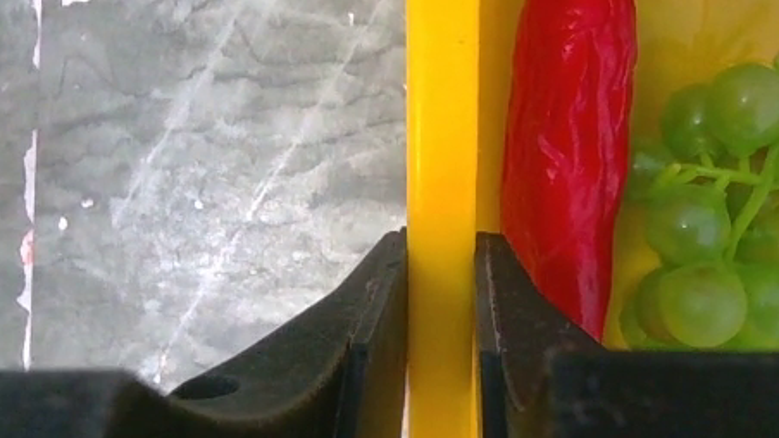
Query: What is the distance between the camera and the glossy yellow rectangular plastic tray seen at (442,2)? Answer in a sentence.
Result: The camera is 12.6 cm from the glossy yellow rectangular plastic tray seen at (442,2).
